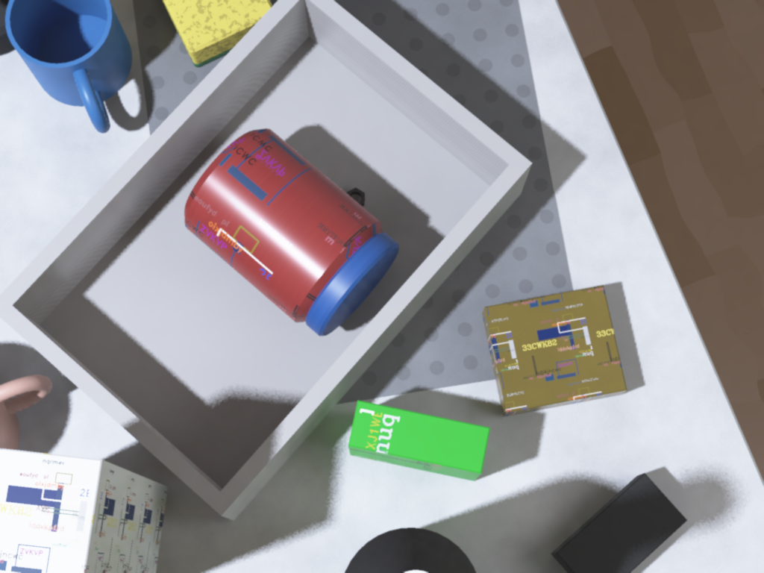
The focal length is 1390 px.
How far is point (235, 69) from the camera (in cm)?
91.8
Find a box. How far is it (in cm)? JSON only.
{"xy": [553, 351], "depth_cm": 92.7}
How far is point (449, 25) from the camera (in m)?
1.001
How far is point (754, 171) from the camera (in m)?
1.618
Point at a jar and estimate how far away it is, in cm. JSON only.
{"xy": [289, 230], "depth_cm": 87.8}
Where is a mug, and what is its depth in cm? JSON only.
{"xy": [69, 42], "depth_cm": 99.5}
